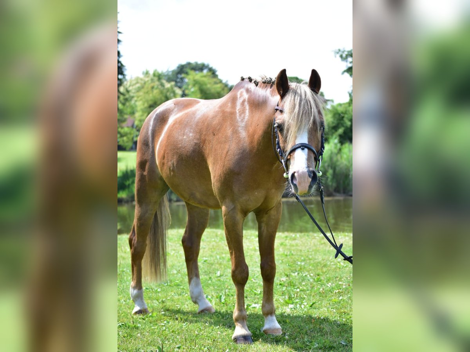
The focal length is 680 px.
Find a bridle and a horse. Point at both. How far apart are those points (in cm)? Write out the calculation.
Bridle: at (317, 164), depth ≈ 327.0 cm
Horse: at (225, 180), depth ≈ 360.7 cm
Offset across the image ≈ 45.9 cm
Depth offset = 360.7 - 327.0 = 33.7 cm
Distance = sqrt(offset across the image^2 + depth offset^2) = sqrt(45.9^2 + 33.7^2) = 56.9 cm
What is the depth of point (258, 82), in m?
3.675
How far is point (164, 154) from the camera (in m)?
4.172
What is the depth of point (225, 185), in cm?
360.9
